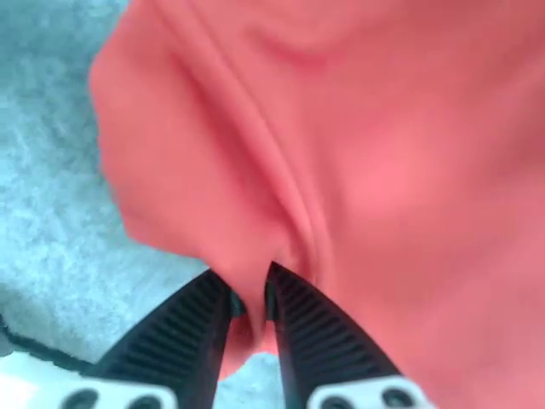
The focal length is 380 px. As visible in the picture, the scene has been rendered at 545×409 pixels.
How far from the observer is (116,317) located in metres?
0.20

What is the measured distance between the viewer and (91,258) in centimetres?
17.6

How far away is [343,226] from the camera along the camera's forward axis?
0.14 metres

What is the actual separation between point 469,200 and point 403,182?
2.6cm

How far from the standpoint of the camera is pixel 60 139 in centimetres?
14.3

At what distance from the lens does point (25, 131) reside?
0.14m

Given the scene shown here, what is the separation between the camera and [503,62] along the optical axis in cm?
11.3

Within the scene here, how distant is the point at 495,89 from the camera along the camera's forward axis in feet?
0.39

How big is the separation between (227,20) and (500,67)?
3.18 inches

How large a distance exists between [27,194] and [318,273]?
0.12 metres

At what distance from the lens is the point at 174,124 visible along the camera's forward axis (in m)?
0.12

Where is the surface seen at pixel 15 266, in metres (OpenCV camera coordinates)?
(-0.127, 0.029, 0.185)

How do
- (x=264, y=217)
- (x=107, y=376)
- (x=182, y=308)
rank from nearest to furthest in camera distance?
(x=107, y=376) → (x=182, y=308) → (x=264, y=217)

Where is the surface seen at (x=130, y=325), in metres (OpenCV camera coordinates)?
(-0.078, 0.063, 0.200)

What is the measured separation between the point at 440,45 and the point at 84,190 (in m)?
0.14

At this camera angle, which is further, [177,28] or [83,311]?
[83,311]

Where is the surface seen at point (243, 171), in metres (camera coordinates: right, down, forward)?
(-0.013, -0.011, 0.131)

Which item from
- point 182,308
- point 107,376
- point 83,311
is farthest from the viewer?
point 83,311

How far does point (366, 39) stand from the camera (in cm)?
10.9

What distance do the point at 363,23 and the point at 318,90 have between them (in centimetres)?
2.2

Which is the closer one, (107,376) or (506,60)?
(107,376)

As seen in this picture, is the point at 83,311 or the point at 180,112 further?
the point at 83,311

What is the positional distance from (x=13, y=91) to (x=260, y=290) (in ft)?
0.36
